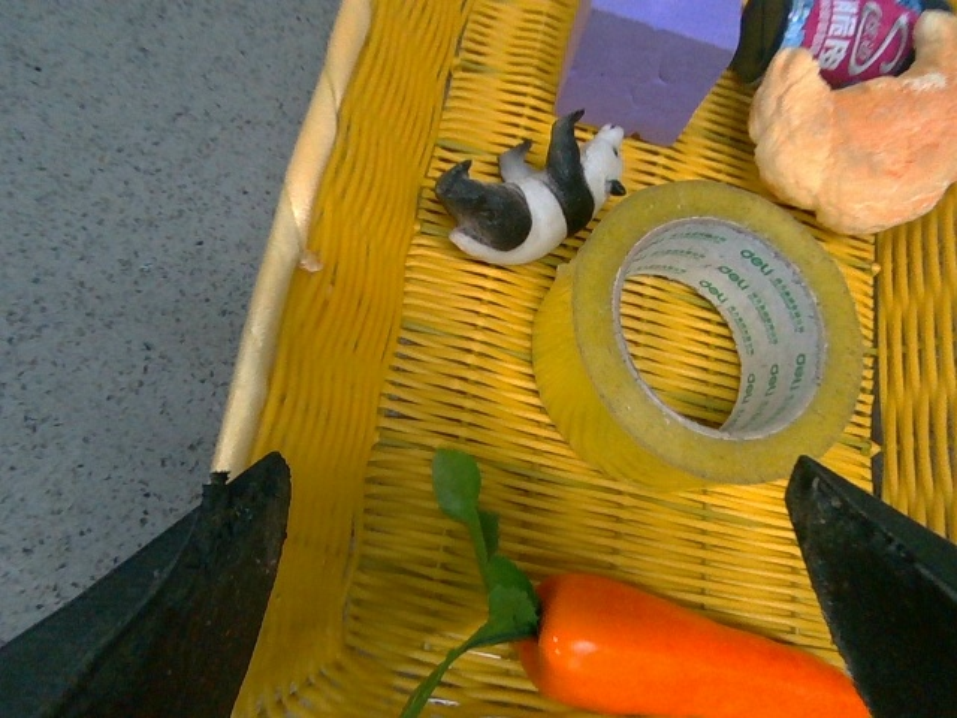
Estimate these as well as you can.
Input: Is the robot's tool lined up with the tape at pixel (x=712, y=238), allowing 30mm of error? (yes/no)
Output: No
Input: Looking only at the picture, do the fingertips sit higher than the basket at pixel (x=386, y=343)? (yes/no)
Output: No
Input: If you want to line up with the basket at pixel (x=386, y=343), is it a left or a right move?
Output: Left
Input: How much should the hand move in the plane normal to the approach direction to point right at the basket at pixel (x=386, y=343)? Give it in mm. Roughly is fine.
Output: Left 44mm and down 37mm
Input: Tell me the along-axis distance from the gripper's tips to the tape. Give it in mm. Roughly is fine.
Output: 137mm
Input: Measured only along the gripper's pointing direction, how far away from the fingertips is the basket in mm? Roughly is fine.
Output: 120mm
